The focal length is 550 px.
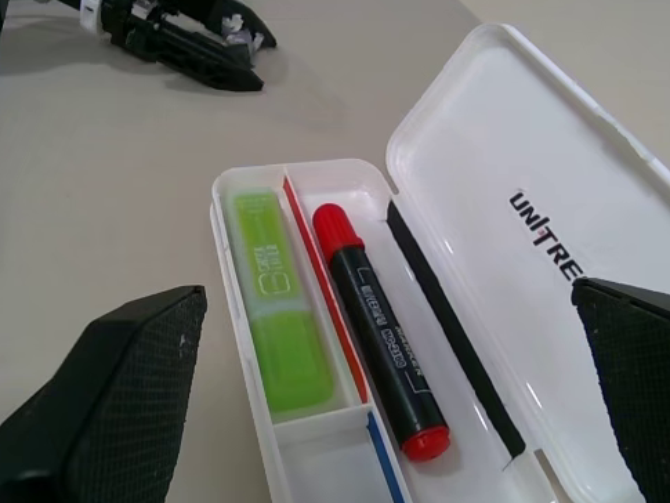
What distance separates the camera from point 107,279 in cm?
24.1

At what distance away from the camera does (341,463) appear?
197mm

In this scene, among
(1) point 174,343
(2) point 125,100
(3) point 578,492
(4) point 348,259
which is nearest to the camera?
(1) point 174,343

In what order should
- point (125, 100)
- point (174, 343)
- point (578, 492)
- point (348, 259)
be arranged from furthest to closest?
point (125, 100) → point (348, 259) → point (578, 492) → point (174, 343)

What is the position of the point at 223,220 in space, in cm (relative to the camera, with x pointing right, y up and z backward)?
(-5.1, 1.4, -25.3)

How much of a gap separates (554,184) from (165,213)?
0.182m

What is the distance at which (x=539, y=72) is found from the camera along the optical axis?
0.227 m

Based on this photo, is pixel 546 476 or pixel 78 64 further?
pixel 78 64

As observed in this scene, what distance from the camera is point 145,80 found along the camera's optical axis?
0.355 metres

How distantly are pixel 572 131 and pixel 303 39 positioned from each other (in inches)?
10.40

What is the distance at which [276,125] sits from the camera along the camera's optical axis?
339 millimetres

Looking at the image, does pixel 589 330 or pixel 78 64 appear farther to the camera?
pixel 78 64

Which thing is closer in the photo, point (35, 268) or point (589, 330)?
point (589, 330)

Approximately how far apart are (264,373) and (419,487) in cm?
7.0

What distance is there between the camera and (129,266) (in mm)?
248

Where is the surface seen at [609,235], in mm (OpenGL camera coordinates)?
(102, 6, -199)

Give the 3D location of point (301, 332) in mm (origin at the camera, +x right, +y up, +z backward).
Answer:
(-13, -33, -219)

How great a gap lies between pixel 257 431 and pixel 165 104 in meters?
0.228

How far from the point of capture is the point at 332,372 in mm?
216

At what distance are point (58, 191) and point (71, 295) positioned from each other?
0.069m

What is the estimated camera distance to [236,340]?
8.73 inches

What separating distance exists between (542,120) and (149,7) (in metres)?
0.231

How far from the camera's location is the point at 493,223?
9.59 inches
